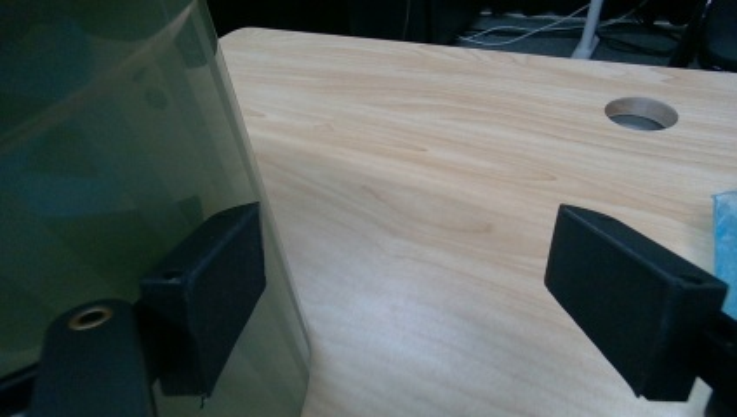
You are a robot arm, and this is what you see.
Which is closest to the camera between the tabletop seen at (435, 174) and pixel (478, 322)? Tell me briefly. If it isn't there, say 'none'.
Going with pixel (478, 322).
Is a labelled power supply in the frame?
No.
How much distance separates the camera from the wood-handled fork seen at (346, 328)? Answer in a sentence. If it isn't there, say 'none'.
none
